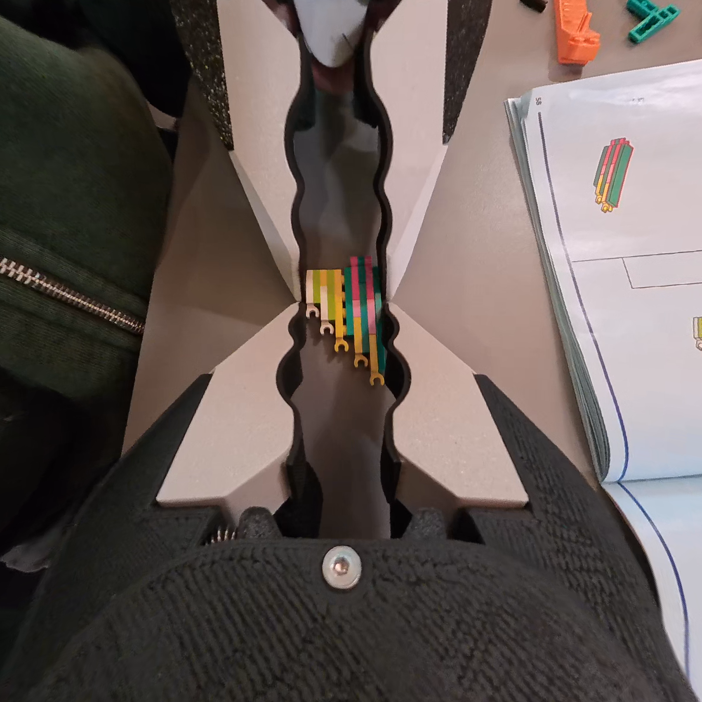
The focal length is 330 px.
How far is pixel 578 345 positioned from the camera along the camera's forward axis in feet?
0.49

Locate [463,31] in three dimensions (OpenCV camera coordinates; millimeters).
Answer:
(36, -101, 101)

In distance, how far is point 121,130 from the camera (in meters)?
0.13

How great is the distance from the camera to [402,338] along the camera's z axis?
0.362 feet

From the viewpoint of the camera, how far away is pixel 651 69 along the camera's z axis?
16.2 centimetres

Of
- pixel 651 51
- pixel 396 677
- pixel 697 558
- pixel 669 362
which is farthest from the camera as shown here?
pixel 651 51

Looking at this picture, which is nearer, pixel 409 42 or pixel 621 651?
pixel 621 651

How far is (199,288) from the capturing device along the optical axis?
0.516ft

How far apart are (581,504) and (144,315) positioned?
0.586 feet

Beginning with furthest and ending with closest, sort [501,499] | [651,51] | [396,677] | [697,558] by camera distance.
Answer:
[651,51], [697,558], [501,499], [396,677]

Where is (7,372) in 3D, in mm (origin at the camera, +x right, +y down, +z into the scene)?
(-126, 8, 120)

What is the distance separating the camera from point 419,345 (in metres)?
0.11

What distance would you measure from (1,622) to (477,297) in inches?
10.97

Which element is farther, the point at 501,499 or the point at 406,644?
the point at 501,499

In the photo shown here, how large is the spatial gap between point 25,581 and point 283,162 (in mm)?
390

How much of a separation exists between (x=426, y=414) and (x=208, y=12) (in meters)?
0.14

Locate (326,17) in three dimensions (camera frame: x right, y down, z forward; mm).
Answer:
(-9, -119, 113)

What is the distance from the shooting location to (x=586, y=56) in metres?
0.18

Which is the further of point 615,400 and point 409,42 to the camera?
point 615,400

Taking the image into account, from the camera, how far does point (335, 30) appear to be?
117 millimetres

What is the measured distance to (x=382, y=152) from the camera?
0.12 metres

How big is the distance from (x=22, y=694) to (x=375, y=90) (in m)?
0.15

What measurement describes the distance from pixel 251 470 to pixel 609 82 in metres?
0.24
